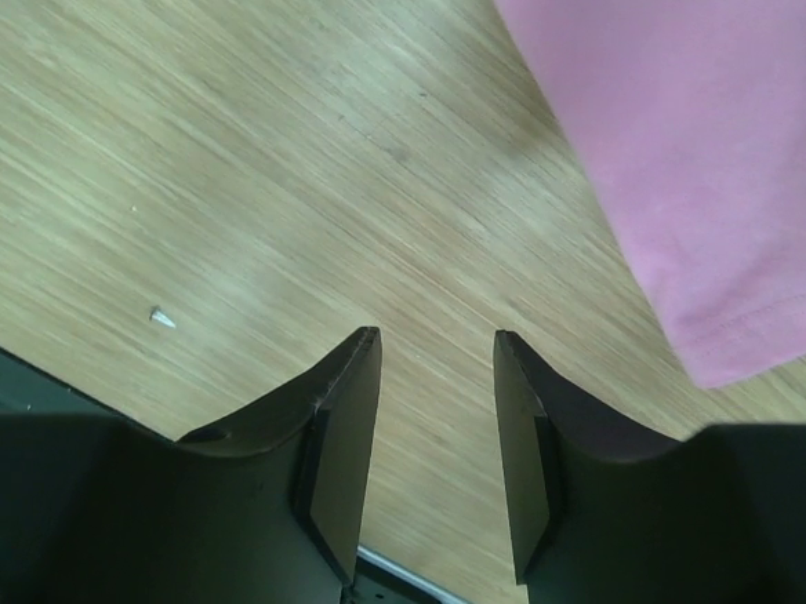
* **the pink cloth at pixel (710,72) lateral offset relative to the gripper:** 87 mm to the right
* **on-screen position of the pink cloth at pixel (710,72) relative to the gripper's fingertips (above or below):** above
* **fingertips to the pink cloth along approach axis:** 77 mm
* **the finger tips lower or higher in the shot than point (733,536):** higher
